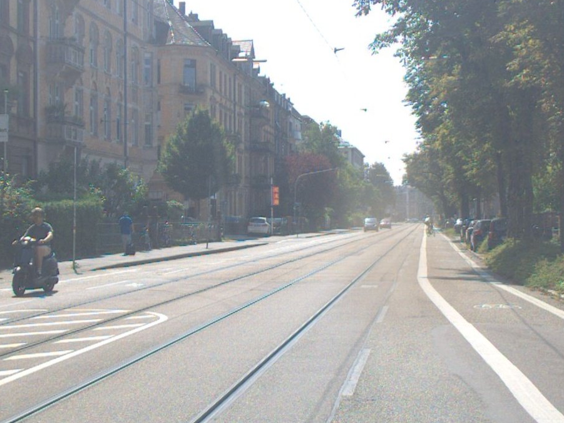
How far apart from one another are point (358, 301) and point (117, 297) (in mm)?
4992

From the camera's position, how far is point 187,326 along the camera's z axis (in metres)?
14.4

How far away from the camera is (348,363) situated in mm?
10463

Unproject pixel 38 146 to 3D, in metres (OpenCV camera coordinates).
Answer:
(-11.87, -3.03, 49.29)

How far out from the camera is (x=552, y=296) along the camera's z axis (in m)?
19.2

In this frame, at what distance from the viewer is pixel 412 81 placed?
76.0 meters

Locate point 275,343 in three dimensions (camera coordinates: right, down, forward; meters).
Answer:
(-0.07, 1.55, 12.37)

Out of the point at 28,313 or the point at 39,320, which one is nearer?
the point at 39,320

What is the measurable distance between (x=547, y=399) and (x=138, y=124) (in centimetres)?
5953

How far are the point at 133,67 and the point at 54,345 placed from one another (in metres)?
55.4

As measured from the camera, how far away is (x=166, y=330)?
1393 centimetres

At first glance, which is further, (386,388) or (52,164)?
(52,164)

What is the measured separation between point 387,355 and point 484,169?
44.3 meters

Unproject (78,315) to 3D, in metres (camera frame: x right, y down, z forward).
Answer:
(-3.29, 1.59, 16.31)

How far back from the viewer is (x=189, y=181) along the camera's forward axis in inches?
2807

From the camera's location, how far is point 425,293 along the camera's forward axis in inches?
785

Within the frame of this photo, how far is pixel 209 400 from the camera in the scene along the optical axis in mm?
8589

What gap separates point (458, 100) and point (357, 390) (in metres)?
36.8

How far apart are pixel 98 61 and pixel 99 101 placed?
2.24 meters

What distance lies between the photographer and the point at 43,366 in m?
10.5

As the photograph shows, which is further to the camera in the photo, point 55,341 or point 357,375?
point 55,341

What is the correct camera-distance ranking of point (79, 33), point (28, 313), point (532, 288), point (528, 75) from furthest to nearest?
point (79, 33) > point (528, 75) > point (532, 288) > point (28, 313)

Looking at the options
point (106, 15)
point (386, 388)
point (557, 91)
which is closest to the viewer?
point (386, 388)
